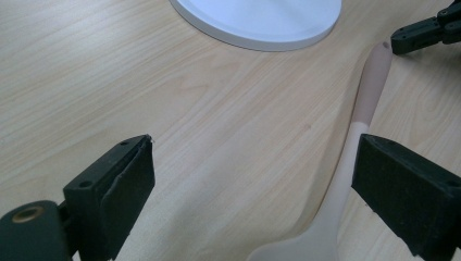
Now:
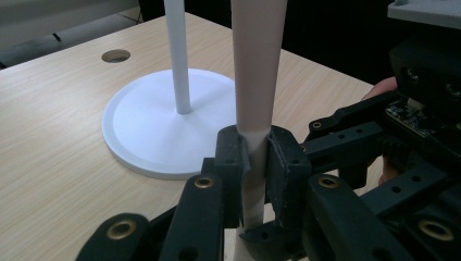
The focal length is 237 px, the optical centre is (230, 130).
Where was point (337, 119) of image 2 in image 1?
moved
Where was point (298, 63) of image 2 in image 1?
out of view
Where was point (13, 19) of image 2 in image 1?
out of view
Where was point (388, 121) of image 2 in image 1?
moved
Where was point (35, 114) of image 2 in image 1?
out of view
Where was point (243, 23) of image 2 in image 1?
moved
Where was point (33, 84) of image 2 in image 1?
out of view
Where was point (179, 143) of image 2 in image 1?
[255, 11]
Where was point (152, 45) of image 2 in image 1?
out of view
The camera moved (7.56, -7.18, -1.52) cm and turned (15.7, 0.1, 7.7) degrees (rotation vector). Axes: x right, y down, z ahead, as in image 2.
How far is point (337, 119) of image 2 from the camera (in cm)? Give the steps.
Match in image 1: it moved, so can't triangulate
Depth by eye ≈ 15.2 cm
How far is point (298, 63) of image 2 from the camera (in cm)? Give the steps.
Match in image 1: out of view, so can't triangulate
Depth by eye ≈ 45.8 cm
